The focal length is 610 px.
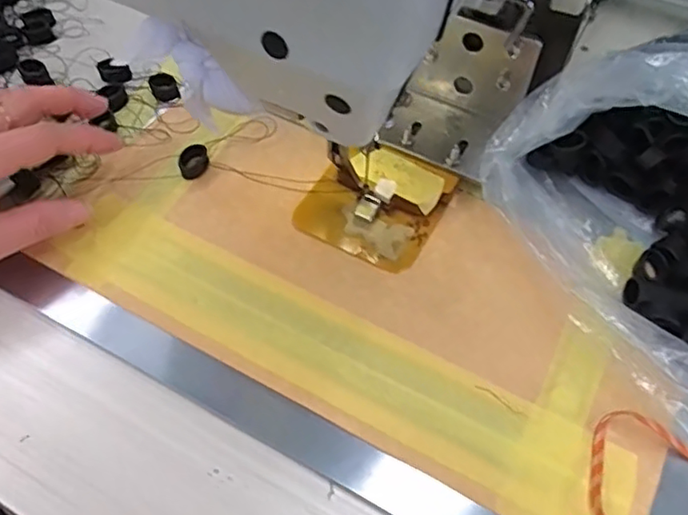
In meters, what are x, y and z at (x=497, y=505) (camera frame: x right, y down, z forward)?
(0.066, 0.106, 0.260)

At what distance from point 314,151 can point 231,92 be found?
84mm

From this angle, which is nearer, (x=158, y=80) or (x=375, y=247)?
(x=375, y=247)

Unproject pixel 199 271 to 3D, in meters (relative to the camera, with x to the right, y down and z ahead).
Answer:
(-0.076, 0.007, 0.318)

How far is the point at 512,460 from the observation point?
270mm

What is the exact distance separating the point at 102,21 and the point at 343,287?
0.914ft

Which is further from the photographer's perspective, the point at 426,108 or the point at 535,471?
the point at 426,108

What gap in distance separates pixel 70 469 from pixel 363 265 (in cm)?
17.1

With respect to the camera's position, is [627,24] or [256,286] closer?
[256,286]

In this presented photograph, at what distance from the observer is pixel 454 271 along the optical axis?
0.325m

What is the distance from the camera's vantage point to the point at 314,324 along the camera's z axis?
306 millimetres

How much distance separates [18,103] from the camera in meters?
0.303

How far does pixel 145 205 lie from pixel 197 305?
0.077 meters

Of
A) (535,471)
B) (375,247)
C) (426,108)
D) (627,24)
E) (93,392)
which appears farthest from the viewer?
(627,24)

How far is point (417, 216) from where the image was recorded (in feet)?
1.115

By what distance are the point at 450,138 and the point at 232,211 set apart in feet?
0.436

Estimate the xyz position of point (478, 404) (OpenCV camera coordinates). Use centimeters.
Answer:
(6.3, 6.9, 28.4)

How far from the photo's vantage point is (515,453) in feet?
0.892

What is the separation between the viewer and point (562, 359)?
294 mm

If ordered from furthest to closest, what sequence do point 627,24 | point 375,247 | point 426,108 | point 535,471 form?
point 627,24 → point 426,108 → point 375,247 → point 535,471

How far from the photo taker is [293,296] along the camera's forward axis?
1.037ft

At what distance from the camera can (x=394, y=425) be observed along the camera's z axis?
0.279 meters

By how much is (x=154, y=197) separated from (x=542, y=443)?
0.797ft
